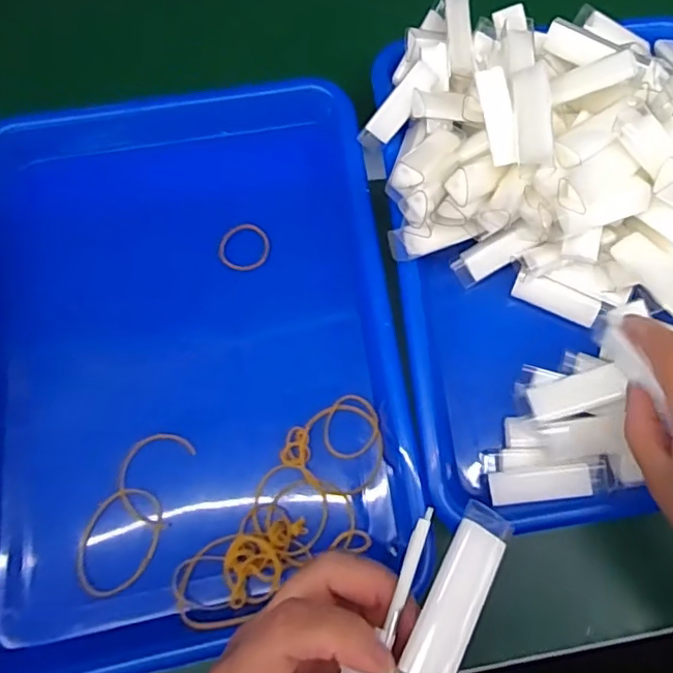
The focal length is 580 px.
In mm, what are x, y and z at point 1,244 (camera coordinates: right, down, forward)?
(-200, -59, 387)

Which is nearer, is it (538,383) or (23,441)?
(538,383)

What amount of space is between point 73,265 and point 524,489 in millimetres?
311

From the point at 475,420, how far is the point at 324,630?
17.2 cm

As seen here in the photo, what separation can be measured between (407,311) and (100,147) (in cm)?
24.0

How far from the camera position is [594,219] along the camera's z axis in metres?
0.32

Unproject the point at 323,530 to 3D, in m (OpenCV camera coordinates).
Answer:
(-0.004, 0.105, 0.344)

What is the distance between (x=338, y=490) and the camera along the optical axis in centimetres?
34.9

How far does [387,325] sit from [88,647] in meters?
0.23

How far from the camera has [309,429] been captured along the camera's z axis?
357 mm

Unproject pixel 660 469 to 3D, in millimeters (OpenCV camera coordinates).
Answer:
(148, 61, 256)

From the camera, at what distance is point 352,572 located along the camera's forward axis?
0.802 ft

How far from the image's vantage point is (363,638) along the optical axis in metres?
0.21

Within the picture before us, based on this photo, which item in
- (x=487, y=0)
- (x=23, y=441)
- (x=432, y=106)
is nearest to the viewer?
(x=432, y=106)

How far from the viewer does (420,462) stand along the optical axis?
12.83 inches

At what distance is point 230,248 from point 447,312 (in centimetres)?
14.8

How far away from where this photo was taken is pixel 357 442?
35.5 centimetres

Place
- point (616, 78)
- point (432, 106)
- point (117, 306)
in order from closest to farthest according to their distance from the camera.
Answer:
point (616, 78), point (432, 106), point (117, 306)

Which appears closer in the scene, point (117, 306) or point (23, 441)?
point (23, 441)

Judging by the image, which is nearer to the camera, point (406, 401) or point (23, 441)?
point (406, 401)

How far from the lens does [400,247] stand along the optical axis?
13.58 inches

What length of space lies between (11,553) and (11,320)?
12.8 cm

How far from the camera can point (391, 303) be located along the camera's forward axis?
349 millimetres
